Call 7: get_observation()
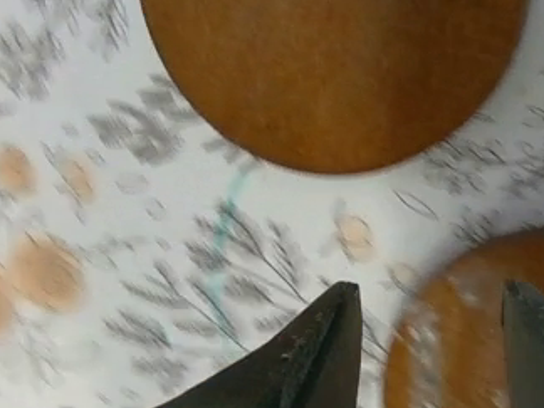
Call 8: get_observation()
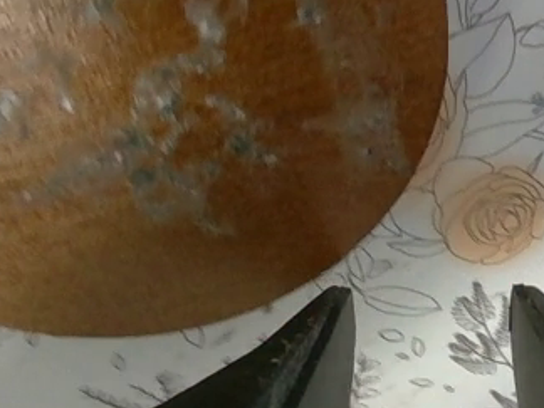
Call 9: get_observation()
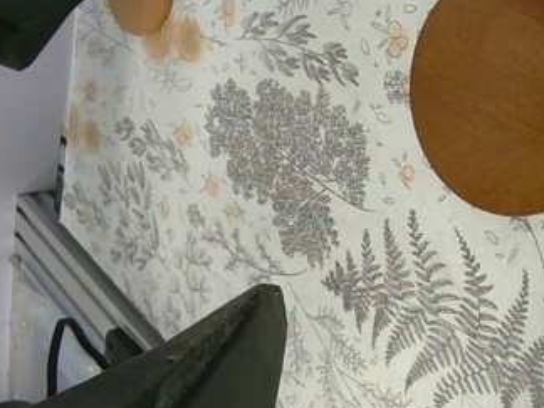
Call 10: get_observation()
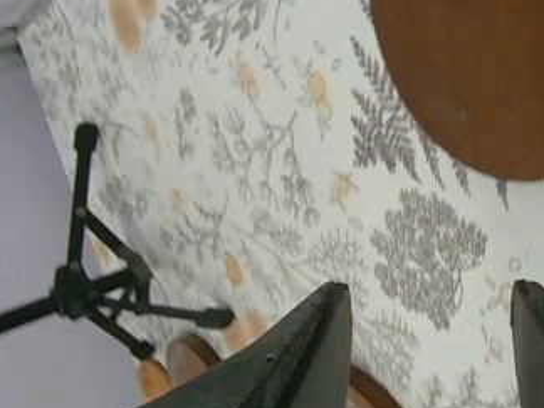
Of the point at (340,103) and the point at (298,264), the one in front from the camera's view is the point at (340,103).
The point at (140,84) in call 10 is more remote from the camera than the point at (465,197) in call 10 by 8.7 in.
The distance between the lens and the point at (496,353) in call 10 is 10.4 in.
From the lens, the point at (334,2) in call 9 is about 15.5 in away.
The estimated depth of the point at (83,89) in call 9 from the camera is 25.4 in.
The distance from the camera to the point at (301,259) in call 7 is 9.0 in.
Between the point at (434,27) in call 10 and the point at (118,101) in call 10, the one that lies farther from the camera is the point at (118,101) in call 10.
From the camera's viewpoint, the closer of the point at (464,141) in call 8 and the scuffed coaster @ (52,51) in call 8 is the scuffed coaster @ (52,51) in call 8.
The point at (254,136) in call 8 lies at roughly 5.1 in from the camera.
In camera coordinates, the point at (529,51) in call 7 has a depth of 7.1 in.
